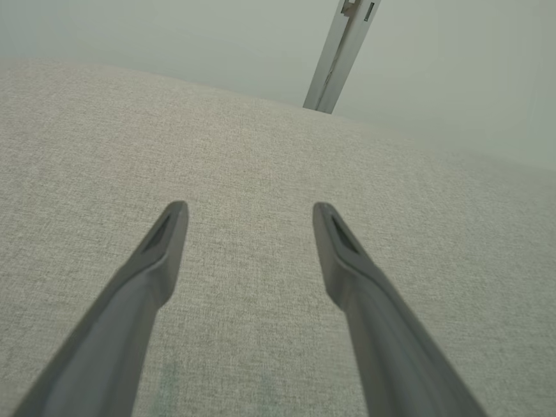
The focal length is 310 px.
Range to the point at (136, 90)? Measure in cm. Just the number.
34.2
Find the distance between the point at (149, 245) and the camera. Measure in cm. Just the number.
8.3
Tell me how far it is between the point at (149, 245) and the point at (482, 103). Measure in cm. Just the number.
93.1
